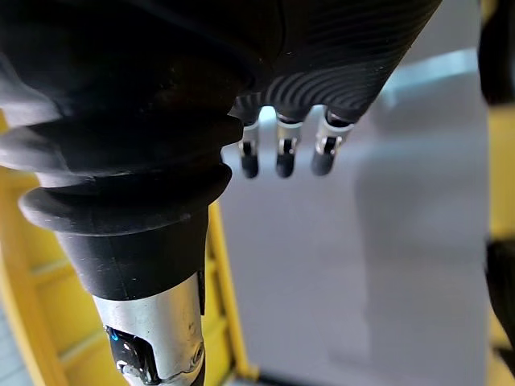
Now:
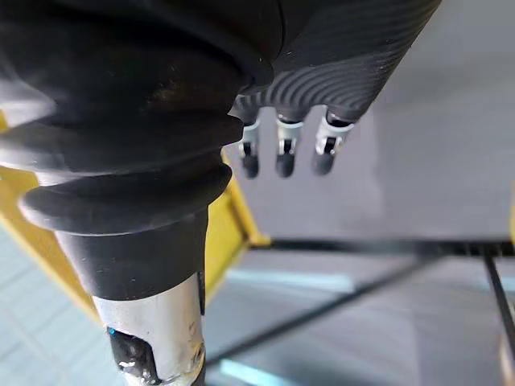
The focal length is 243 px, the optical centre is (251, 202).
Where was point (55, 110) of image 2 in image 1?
on the gripper
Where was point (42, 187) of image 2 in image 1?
on the gripper
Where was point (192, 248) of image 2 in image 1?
on the gripper
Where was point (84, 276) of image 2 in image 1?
on the gripper
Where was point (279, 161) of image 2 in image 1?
on the gripper
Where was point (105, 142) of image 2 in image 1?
on the gripper
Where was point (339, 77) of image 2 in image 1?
on the gripper
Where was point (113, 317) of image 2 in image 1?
on the gripper
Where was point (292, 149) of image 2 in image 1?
on the gripper
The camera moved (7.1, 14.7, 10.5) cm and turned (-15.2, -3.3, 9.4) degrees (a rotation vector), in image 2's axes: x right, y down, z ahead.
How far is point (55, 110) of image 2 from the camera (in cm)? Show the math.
Same point in image 1: it moves with the camera, so can't triangulate
Depth by eye ≈ 4.5 cm
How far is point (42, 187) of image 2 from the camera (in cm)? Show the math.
Same point in image 1: it moves with the camera, so can't triangulate
Depth by eye ≈ 5.7 cm
